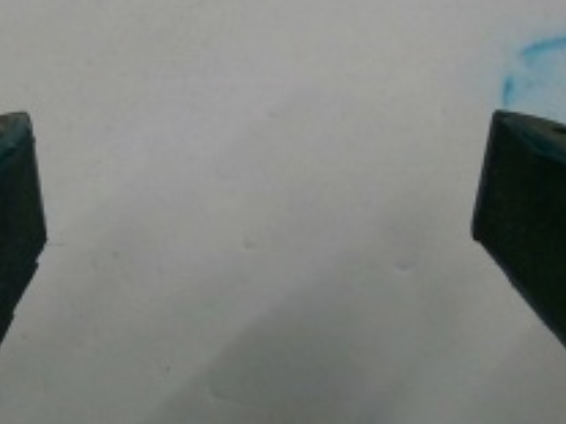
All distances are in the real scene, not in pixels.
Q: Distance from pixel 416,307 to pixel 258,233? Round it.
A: 4 centimetres.
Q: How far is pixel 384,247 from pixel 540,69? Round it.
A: 7 centimetres.
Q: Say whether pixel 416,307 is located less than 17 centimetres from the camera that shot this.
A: Yep.
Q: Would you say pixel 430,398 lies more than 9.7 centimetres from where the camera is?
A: Yep.
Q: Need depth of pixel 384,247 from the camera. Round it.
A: 14 centimetres.
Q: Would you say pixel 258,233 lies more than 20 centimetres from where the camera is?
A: Nope.
